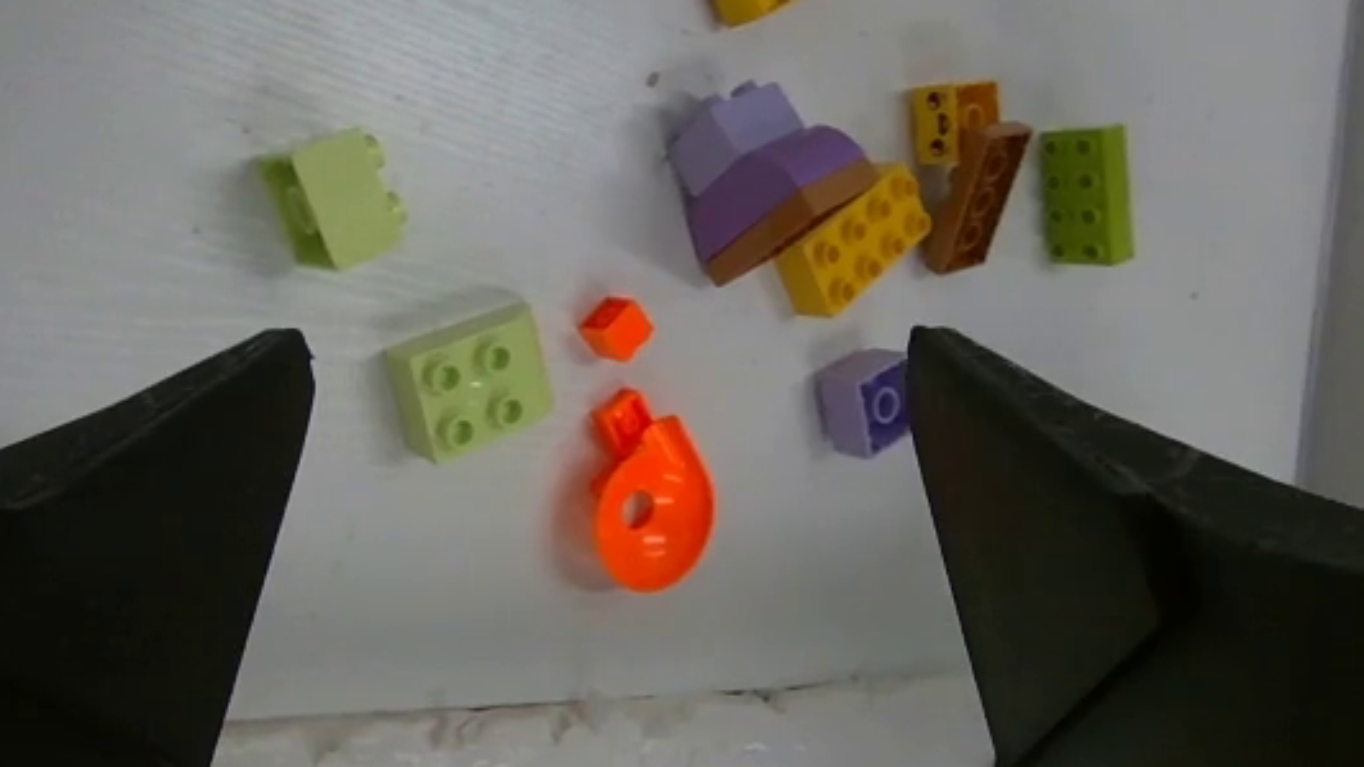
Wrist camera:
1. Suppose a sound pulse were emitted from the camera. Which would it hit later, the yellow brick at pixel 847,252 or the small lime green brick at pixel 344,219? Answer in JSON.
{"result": "the yellow brick"}
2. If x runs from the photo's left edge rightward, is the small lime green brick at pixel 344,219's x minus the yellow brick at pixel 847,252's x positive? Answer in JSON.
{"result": "no"}
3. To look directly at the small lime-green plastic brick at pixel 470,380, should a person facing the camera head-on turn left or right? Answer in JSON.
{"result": "right"}
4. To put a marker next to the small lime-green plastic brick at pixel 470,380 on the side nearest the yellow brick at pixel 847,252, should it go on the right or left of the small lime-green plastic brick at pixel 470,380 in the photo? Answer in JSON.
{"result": "right"}
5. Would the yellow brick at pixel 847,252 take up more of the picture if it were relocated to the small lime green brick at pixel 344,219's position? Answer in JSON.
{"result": "yes"}
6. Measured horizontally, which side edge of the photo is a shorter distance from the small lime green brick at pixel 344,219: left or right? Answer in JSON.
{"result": "left"}
